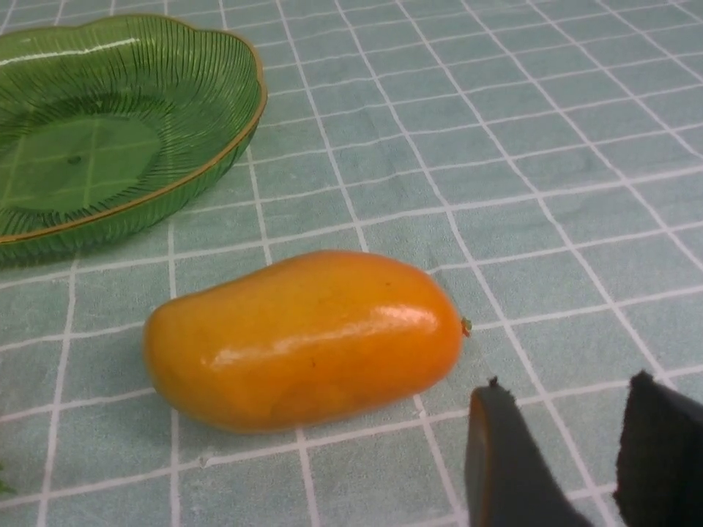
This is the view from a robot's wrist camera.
Edge to edge, how wide is the mango?
My estimate is 62 mm.
Along whichever side is longest, how long is the mango?
Maybe 112 mm.
